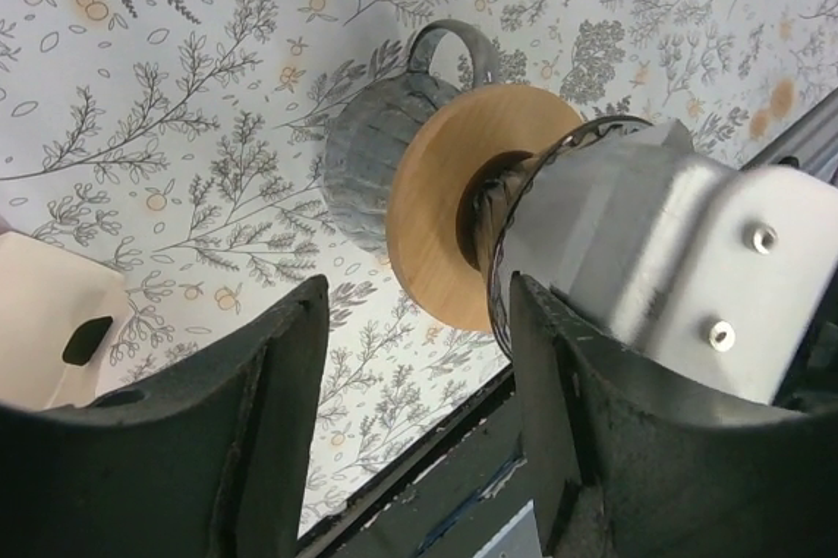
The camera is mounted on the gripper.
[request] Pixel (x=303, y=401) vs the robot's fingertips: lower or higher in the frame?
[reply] lower
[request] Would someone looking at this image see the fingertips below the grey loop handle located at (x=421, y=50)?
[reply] yes
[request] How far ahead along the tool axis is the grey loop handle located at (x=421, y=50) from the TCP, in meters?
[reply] 0.216 m
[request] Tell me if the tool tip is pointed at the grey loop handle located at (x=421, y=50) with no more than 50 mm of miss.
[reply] no
